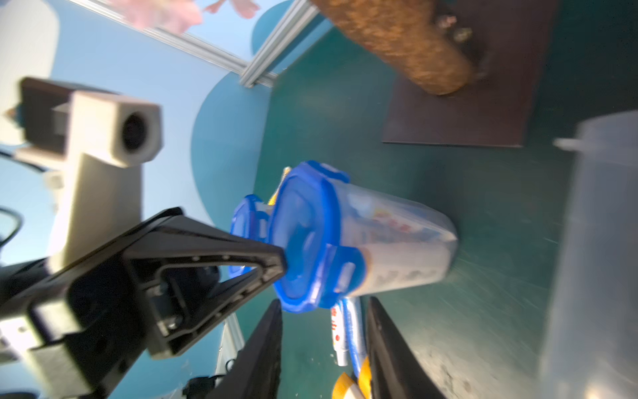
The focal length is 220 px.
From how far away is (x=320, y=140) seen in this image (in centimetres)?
42.6

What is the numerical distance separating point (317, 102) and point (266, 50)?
0.694ft

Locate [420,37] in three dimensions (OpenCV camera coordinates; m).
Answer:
(0.079, -0.108, 0.174)

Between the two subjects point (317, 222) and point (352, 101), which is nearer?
point (317, 222)

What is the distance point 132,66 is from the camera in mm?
593

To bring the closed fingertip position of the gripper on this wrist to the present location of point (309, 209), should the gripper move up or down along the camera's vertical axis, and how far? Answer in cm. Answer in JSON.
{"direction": "up", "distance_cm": 3.8}

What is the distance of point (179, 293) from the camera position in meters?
0.121

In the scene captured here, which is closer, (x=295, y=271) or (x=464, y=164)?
(x=295, y=271)

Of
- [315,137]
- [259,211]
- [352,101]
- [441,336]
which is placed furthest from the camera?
[315,137]

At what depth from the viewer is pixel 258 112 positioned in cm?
75.8

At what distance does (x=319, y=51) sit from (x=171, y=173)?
52.2cm

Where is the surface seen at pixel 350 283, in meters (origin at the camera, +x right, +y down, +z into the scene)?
(0.018, 0.052, 0.130)

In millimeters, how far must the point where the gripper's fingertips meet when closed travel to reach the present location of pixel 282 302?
54

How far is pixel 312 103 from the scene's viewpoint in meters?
0.484

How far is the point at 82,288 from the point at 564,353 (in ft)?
0.850

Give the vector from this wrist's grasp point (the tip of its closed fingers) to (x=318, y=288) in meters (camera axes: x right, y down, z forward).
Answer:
(-0.001, 0.000, 0.024)

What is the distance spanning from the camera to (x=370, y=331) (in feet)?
0.296

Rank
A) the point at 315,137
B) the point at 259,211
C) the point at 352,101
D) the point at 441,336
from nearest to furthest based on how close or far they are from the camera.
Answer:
the point at 441,336 → the point at 259,211 → the point at 352,101 → the point at 315,137

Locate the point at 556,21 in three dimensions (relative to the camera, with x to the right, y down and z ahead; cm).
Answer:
(17.5, -11.4, 16.4)

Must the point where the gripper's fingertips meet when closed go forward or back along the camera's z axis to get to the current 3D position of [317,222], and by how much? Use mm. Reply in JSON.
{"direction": "forward", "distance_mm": 32}

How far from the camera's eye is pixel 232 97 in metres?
0.716

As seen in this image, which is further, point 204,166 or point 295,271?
point 204,166

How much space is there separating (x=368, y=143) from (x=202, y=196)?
591 mm

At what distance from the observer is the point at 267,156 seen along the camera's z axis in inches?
27.00

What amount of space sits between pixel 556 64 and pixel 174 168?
0.781 m

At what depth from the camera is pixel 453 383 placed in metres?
0.184

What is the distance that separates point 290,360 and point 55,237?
398 mm
